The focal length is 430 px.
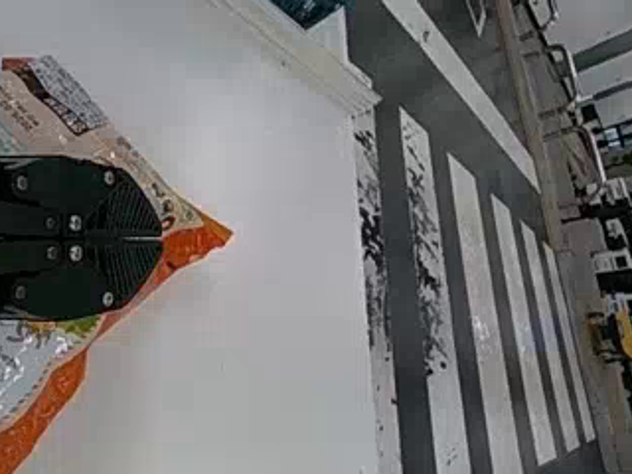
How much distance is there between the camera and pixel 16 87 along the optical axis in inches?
8.19

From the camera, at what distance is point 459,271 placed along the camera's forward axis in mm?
2900

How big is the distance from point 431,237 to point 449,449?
1172 mm

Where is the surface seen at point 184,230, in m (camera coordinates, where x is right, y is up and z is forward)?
(-0.086, 0.005, 0.276)

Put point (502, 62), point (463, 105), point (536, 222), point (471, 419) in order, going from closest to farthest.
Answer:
point (471, 419) → point (463, 105) → point (536, 222) → point (502, 62)

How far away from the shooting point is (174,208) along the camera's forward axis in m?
0.272

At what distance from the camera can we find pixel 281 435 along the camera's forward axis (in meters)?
0.363

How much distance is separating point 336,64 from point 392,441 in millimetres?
1722

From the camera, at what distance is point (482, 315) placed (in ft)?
10.046

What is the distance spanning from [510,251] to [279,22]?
4.012 m

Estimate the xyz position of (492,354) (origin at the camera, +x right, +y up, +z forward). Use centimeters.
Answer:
(122.5, -81.9, 304.1)

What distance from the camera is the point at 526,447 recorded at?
10.233 feet

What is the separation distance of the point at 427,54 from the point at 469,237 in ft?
5.040

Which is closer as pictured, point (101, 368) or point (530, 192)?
point (101, 368)

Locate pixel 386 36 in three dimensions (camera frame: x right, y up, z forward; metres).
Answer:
(0.463, 1.340, 2.871)

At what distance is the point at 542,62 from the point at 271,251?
30.391 feet

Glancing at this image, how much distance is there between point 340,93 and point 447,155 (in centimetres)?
289.8

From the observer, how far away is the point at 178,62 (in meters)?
0.369

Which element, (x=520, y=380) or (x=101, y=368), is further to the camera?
(x=520, y=380)

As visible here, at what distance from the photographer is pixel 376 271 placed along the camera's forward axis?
6.771 ft

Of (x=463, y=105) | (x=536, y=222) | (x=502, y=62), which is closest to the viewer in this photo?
(x=463, y=105)

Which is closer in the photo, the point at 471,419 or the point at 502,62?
the point at 471,419

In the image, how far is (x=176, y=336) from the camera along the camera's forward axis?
1.006ft
